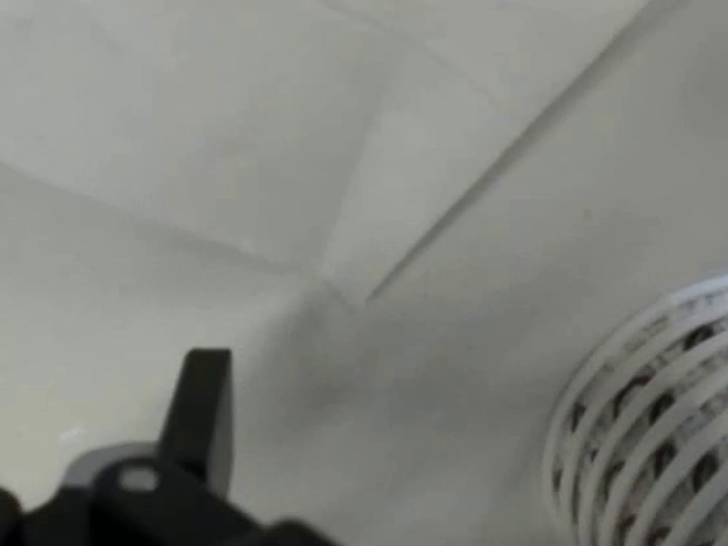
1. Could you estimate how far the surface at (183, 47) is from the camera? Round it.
7 inches
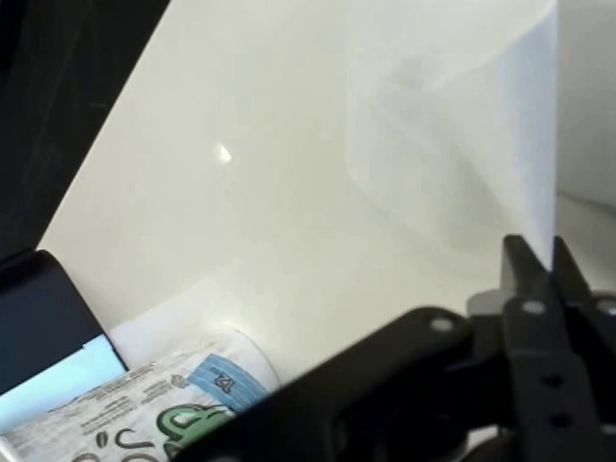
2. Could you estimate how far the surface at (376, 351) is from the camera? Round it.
4 inches
